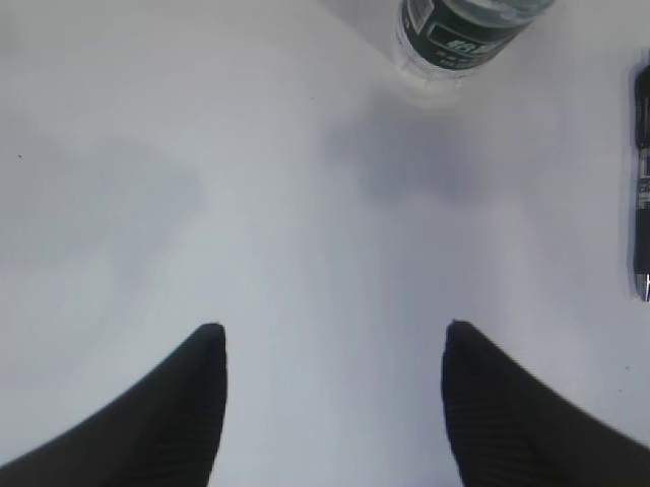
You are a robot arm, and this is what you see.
forward distance from fingertips along the gripper's pointing direction to the bottle: 13.4 cm
forward distance from fingertips along the gripper's pointing direction to the pen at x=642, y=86: 19.1 cm
shift to point the fingers at the pen: 17.4 cm right; 4.5 cm up
pre-approach end effector alignment for the bottle: 5.1 cm right; 7.1 cm up
